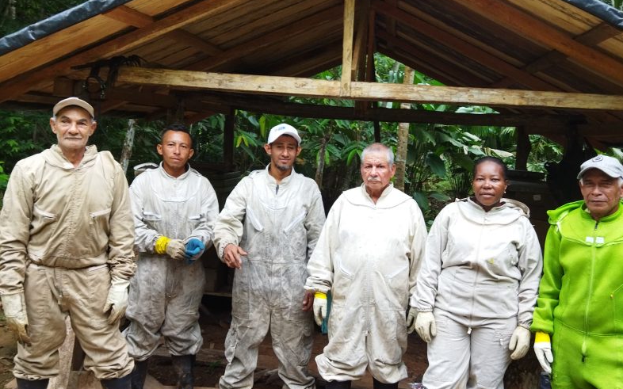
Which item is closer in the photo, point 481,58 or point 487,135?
point 481,58

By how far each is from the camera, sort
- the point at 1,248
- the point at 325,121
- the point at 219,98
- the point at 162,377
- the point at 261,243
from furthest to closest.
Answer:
the point at 325,121
the point at 219,98
the point at 162,377
the point at 261,243
the point at 1,248

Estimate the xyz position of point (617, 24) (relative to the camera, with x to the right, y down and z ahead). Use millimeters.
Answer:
(1643, -912, 3091)

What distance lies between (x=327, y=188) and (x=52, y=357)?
26.5ft

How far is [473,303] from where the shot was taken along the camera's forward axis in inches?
135

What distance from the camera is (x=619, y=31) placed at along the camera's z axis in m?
3.23

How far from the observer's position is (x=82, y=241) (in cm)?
334

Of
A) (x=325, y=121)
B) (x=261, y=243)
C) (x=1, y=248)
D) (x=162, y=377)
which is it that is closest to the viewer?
(x=1, y=248)

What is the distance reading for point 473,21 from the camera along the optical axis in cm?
456

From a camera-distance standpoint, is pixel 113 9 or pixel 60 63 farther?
pixel 60 63

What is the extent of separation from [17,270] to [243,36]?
117 inches

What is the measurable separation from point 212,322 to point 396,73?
19.4 ft

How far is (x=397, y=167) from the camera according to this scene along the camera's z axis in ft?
30.8

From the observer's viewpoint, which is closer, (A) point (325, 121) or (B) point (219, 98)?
(B) point (219, 98)

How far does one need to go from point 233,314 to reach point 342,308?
0.89 m

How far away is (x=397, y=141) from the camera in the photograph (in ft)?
31.8

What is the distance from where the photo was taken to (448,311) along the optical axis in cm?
348

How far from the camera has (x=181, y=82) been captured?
163 inches

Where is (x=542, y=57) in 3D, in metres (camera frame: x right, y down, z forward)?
(1.88, -1.11, 4.68)

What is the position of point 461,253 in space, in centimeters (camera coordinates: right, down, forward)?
(89, 35, 346)

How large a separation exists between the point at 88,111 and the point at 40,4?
657cm

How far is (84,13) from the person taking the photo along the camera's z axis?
333 centimetres

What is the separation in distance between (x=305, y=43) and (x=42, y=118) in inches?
207
